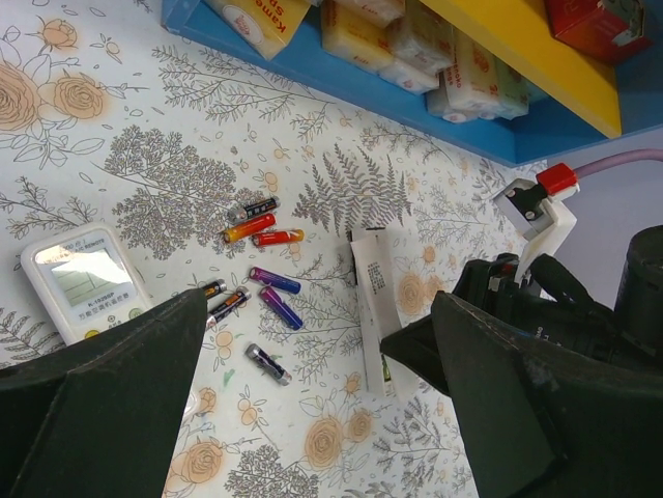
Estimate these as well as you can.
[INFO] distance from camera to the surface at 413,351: 0.33 meters.
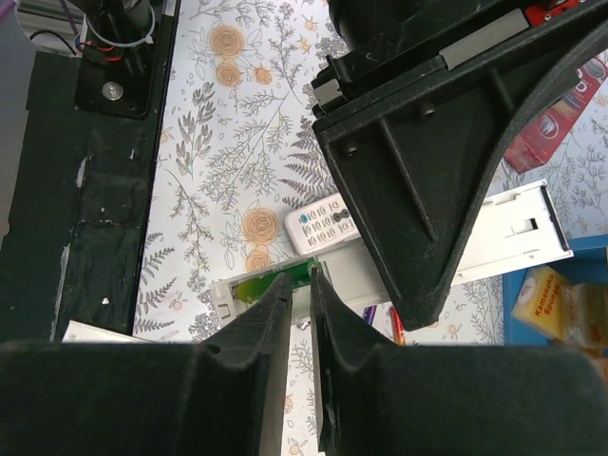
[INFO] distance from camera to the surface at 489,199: 0.14 meters.
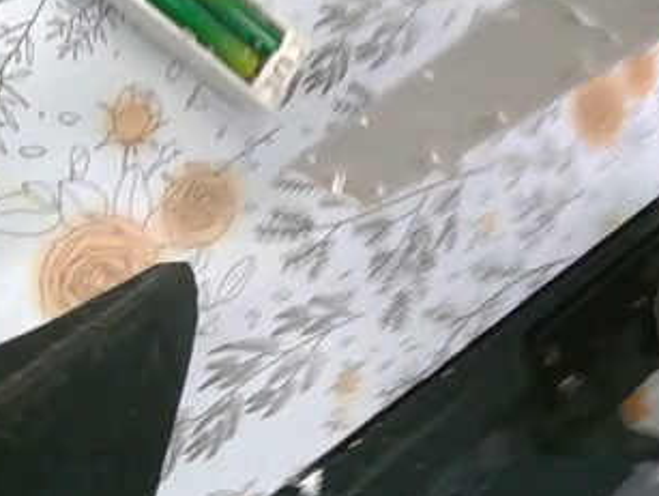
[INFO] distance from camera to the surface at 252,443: 0.33 meters.
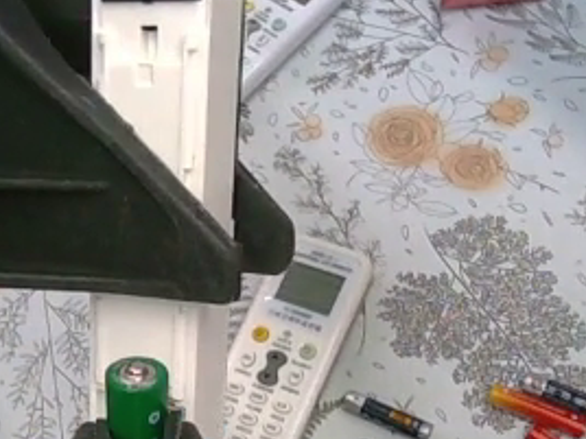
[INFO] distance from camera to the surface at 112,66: 0.19 meters.
